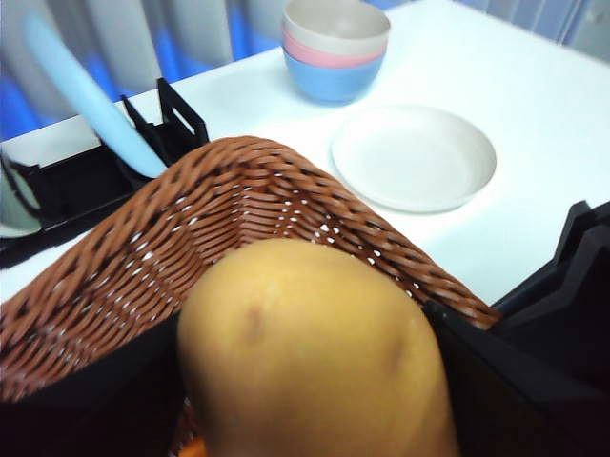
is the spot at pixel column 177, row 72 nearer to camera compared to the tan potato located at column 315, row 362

no

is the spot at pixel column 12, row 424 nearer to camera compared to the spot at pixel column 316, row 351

yes

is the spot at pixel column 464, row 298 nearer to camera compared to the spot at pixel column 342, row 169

yes

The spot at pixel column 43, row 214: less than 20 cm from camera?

no

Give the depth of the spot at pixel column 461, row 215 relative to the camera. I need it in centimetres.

roughly 50.0 cm

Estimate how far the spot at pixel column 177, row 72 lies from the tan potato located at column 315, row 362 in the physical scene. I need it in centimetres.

roughly 73.3 cm

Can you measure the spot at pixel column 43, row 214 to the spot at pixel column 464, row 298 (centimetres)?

roughly 42.1 cm

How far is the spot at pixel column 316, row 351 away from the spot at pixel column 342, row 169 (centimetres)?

roughly 45.7 cm

